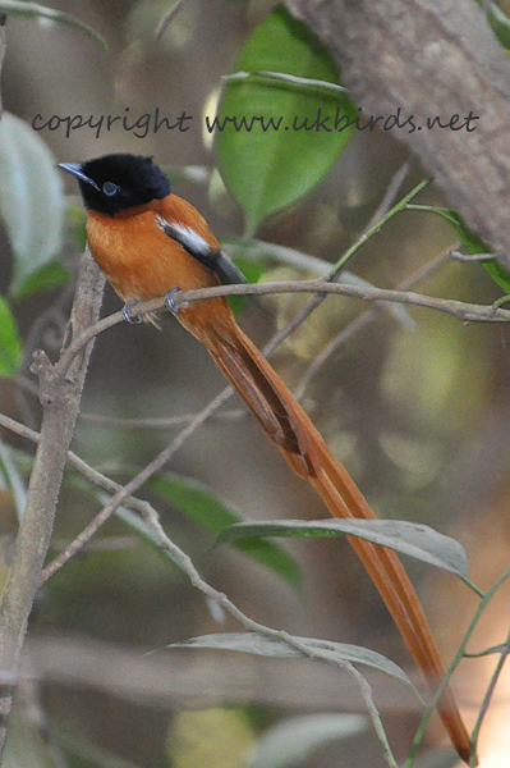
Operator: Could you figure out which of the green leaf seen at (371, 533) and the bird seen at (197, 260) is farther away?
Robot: My answer is the bird.
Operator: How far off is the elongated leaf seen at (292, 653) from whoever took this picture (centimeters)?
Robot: It's 47.6 centimeters away.
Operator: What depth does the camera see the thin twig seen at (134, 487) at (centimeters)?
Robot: About 52.6 centimeters.
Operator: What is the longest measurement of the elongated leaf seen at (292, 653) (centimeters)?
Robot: About 9.6 centimeters, I think.
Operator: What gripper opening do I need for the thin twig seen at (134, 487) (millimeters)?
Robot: I'd put it at 5 millimeters.
